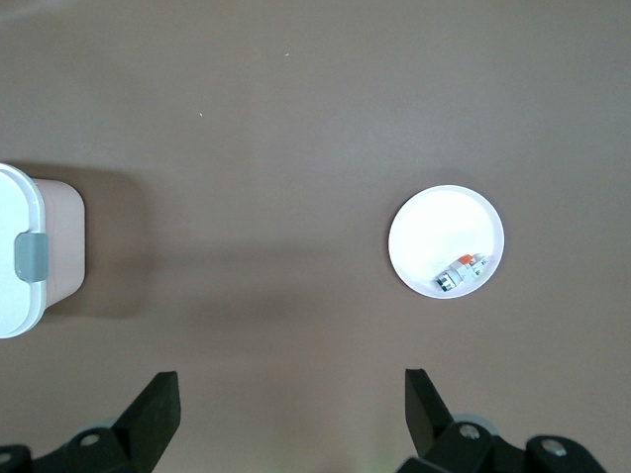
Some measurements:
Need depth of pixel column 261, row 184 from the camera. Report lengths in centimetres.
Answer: 63.2 cm.
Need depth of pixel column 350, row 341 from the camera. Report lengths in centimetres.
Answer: 66.0 cm.
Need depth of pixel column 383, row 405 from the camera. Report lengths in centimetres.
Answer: 67.2 cm.
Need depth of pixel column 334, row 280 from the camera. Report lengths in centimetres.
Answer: 64.7 cm.
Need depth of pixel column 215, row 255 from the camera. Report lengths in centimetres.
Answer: 65.1 cm.
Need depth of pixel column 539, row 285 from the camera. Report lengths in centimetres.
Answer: 63.4 cm.
